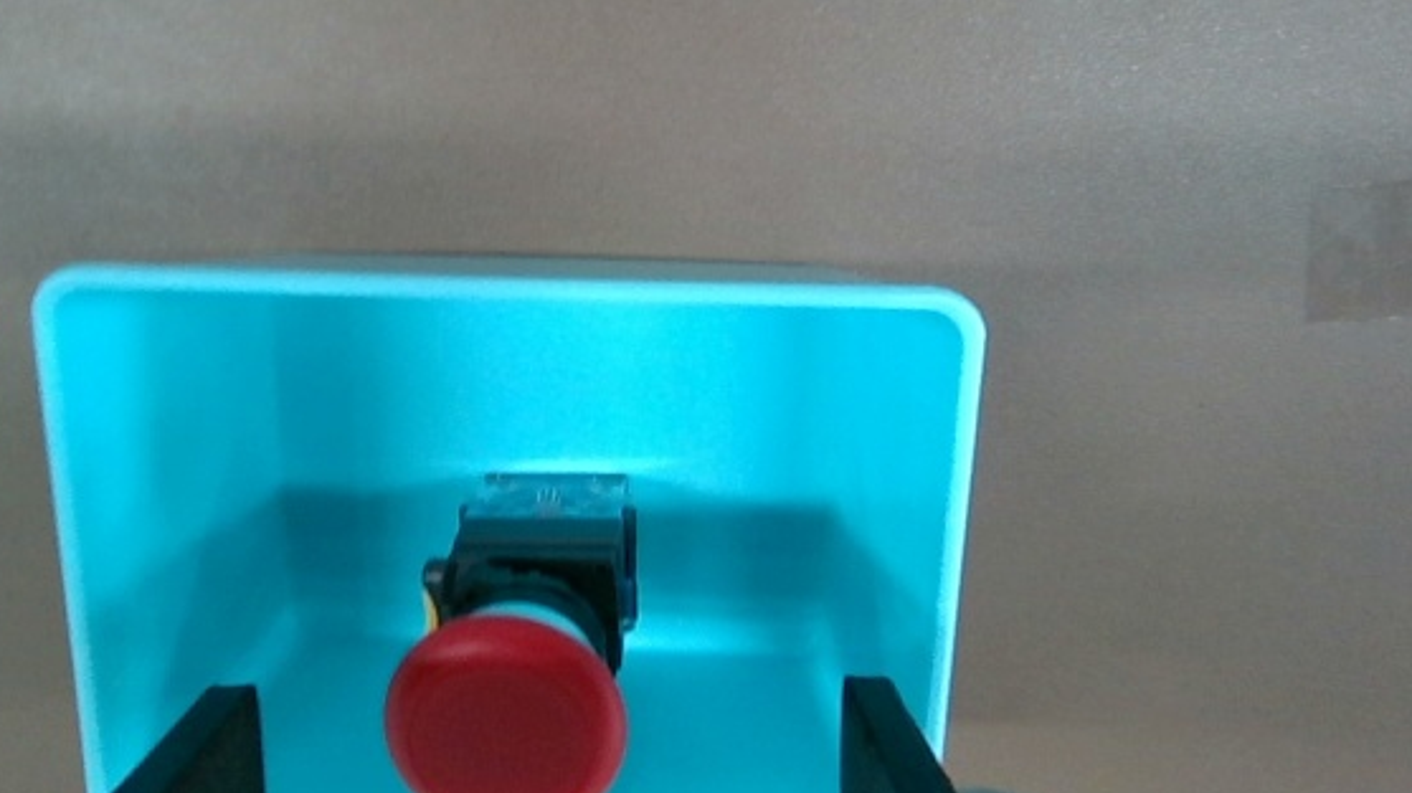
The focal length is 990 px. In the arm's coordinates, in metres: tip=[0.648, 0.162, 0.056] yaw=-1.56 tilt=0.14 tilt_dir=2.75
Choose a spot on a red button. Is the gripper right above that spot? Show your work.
Red button: at (508, 723)
Spot straight below the gripper: (557, 704)
Offset right in the image ≈ -0.006 m
Offset up in the image ≈ 0.005 m
Image right, in the arm's axes = (cos(yaw), sin(yaw)) = (cos(-1.56), sin(-1.56)) = (0.011, -1.000)
Image up, in the arm's axes = (-sin(yaw), cos(yaw)) = (1.000, 0.011)
Move = offset right × image right + offset up × image up = -0.006 × (0.011, -1.000) + 0.005 × (1.000, 0.011) = (0.005, 0.006) m
New position = tip + move = (0.648, 0.162) + (0.005, 0.006) = (0.653, 0.168) m
Length of the move = √(0.005² + 0.006²) = 0.008 m
Lined up (within 0.02 m)? 0.008 < 0.02, so yes
